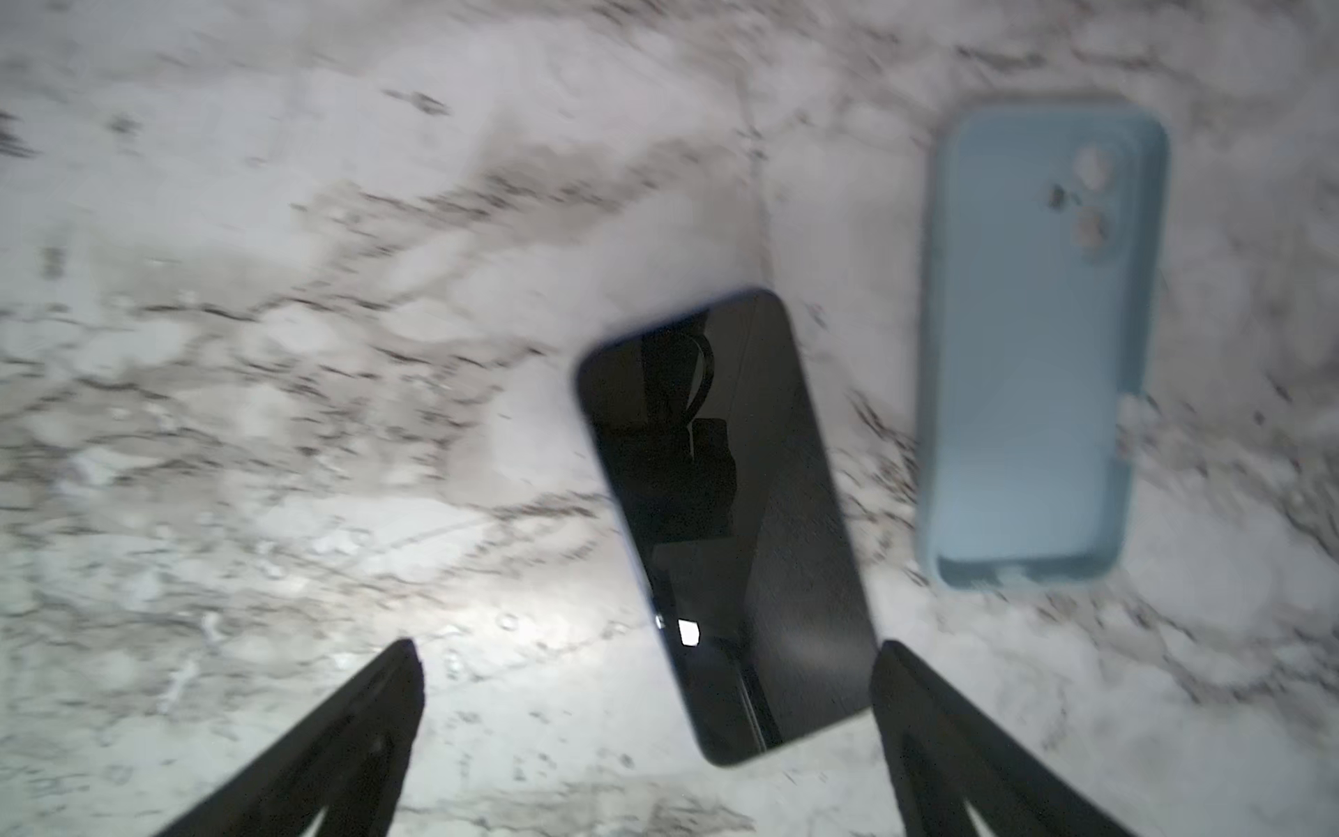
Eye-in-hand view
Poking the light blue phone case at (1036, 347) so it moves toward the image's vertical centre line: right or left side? right
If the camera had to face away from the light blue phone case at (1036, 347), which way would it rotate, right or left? left
